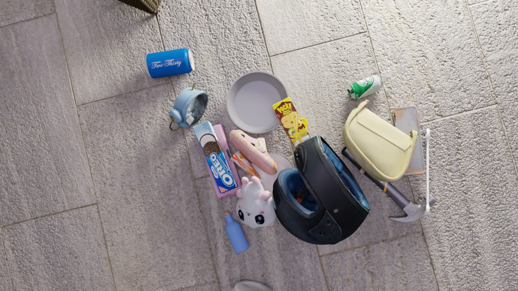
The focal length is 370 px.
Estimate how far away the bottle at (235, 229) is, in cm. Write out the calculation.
Edges: (226, 211), (243, 251)
Physical size: about 13.8 cm
Apparent size = sqrt((243 - 226)^2 + (251 - 211)^2) = 43 px
Depth = focal length * physical size / apparent size = 370 * 13.8 / 43 = 118.7 cm
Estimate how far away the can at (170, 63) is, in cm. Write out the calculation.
Edges: (146, 66), (193, 59)
Physical size: about 15.4 cm
Apparent size = sqrt((193 - 146)^2 + (66 - 59)^2) = 48 px
Depth = focal length * physical size / apparent size = 370 * 15.4 / 48 = 118.7 cm
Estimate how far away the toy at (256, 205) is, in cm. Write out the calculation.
Edges: (253, 176), (253, 228)
Physical size: about 16.1 cm
Apparent size = 228 - 176 = 52 px
Depth = focal length * physical size / apparent size = 370 * 16.1 / 52 = 114.6 cm
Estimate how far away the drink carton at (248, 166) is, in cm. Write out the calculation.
Edges: (232, 154), (262, 180)
Physical size: about 12.3 cm
Apparent size = sqrt((262 - 232)^2 + (180 - 154)^2) = 40 px
Depth = focal length * physical size / apparent size = 370 * 12.3 / 40 = 113.8 cm
